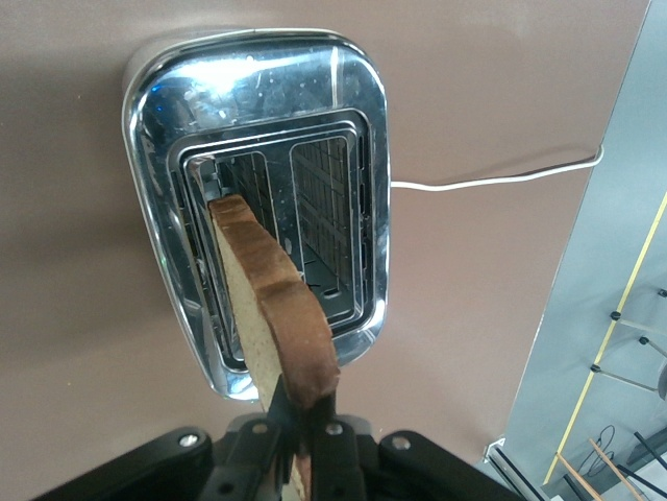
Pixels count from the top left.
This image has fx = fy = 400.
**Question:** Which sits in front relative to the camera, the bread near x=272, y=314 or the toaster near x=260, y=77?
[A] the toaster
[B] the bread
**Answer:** B

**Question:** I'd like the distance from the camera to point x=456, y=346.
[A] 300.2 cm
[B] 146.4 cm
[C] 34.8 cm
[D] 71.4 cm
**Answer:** D

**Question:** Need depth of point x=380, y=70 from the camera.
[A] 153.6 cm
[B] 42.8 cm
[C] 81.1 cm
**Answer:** B

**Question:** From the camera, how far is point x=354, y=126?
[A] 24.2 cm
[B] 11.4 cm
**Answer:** A

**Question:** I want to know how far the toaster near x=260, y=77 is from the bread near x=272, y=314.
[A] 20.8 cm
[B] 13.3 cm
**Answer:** B

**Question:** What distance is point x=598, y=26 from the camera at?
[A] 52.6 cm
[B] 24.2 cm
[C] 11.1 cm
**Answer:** A

